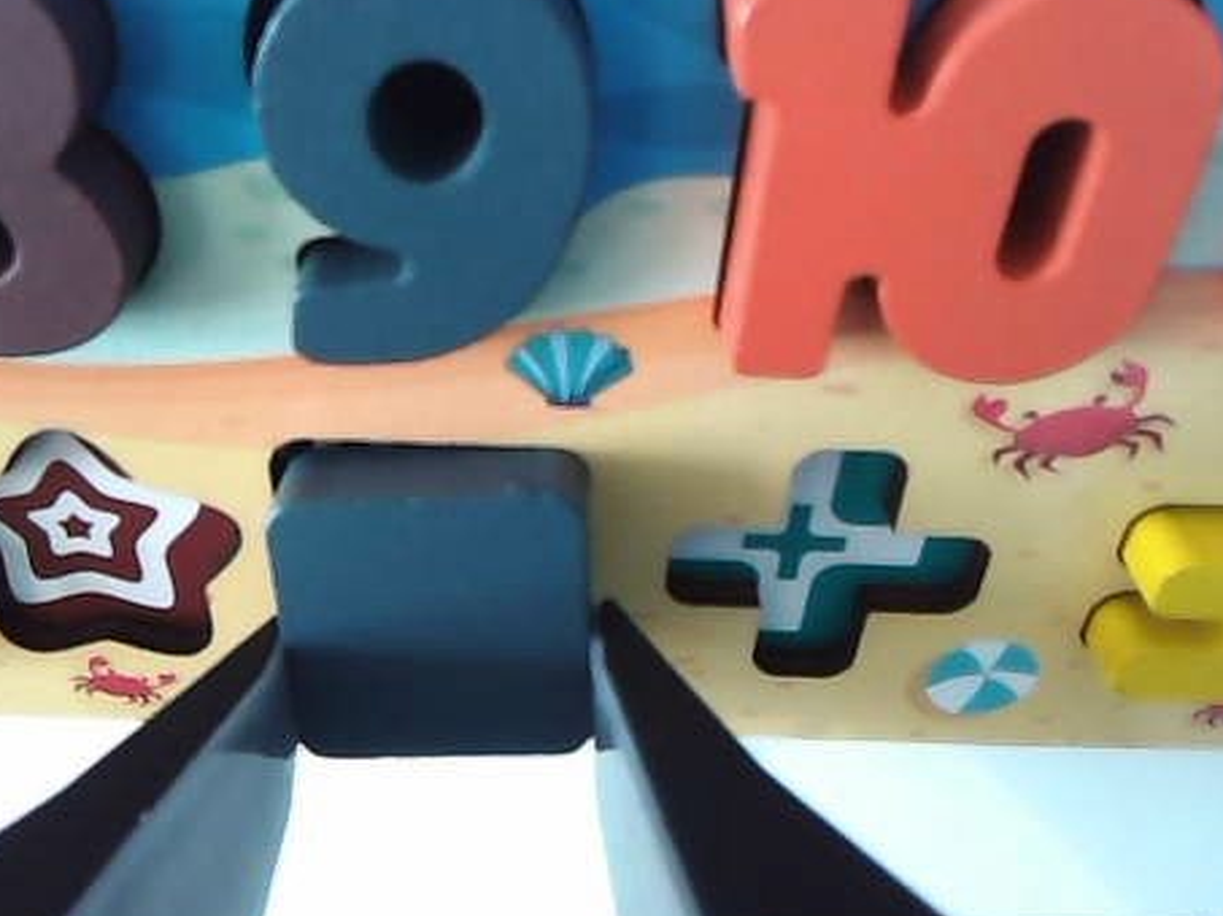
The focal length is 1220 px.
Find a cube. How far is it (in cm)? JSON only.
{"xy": [436, 568], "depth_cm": 11.9}
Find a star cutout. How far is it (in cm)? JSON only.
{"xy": [76, 533], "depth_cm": 13.9}
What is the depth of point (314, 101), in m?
0.096
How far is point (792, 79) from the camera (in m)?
0.095
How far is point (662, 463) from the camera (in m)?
0.127
